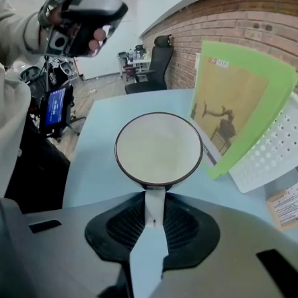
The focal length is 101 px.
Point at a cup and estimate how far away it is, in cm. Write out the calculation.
Pixel: (158, 147)
Edges: (116, 148), (201, 148)
Apparent size = 201 - 116 = 85 px
Real size: about 8.3 cm
Depth = focal length * real size / apparent size = 101 * 8.3 / 85 = 9.9 cm
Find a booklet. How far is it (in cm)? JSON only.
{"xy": [239, 103], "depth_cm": 11.1}
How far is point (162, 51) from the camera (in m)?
1.118
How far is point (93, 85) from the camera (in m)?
3.025
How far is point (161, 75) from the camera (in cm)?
122.9
